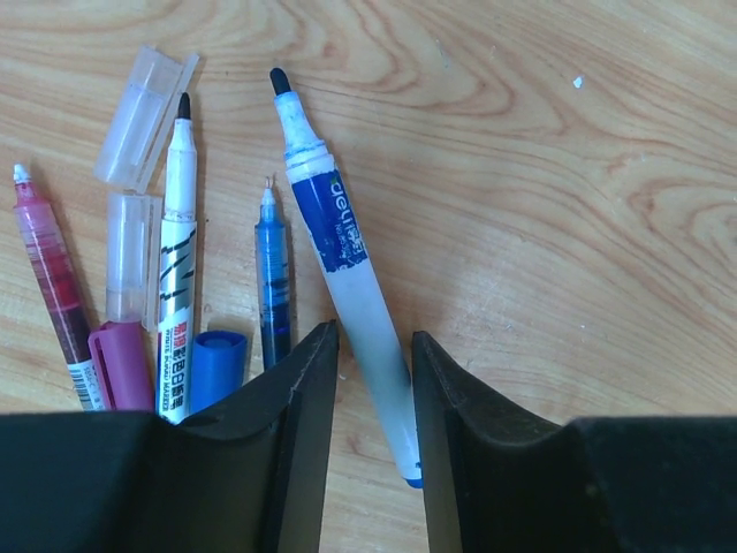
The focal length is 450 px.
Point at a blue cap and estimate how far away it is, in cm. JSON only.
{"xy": [217, 363], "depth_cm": 14.0}
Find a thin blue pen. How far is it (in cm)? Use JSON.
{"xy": [273, 289], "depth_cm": 13.9}
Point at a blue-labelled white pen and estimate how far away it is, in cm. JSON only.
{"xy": [347, 278], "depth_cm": 13.0}
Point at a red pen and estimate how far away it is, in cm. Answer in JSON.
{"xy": [52, 289], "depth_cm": 13.8}
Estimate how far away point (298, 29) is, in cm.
12.9
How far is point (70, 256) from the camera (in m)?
0.14
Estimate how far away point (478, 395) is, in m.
0.09
